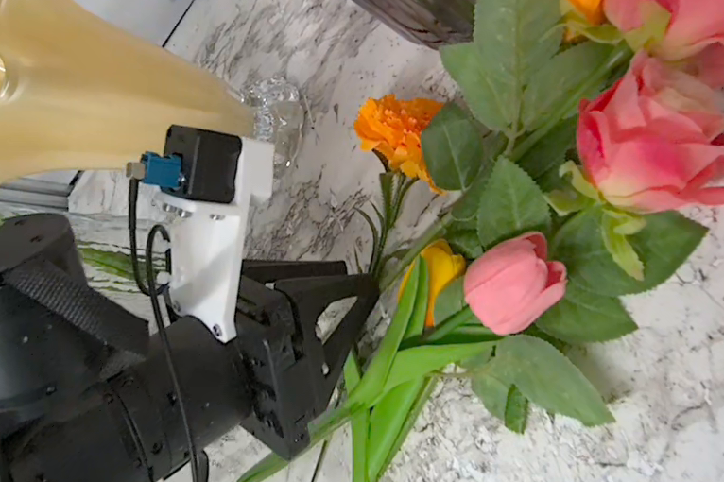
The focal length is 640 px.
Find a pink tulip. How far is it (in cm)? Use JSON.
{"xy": [515, 279], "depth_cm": 27.7}
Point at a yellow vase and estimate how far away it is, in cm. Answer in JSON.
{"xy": [61, 94], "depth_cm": 36.7}
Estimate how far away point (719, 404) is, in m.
0.257
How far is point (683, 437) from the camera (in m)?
0.266
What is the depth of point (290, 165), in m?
0.507
